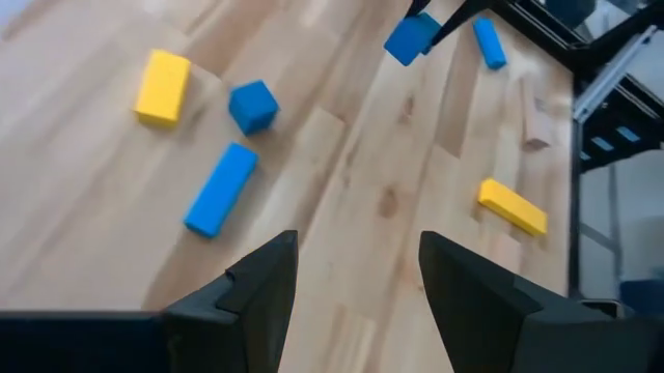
<question>If the gripper moves 0.1 metres straight forward, do its fingertips undershoot the position level with the yellow block at pixel (499,198)? Answer in JSON.</question>
<answer>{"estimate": true}</answer>
<question>The blue bar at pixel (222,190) right of jaws? Answer in JSON.</question>
<answer>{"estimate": false}</answer>
<question>In the picture, is the yellow block at pixel (499,198) further left or further right than the blue bar? Answer in JSON.</question>
<answer>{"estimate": "right"}</answer>
<question>As seen in the picture, which way should the gripper move horizontally to close the gap between itself and the blue cube at pixel (252,107)? Answer in JSON.</question>
<answer>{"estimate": "left"}</answer>
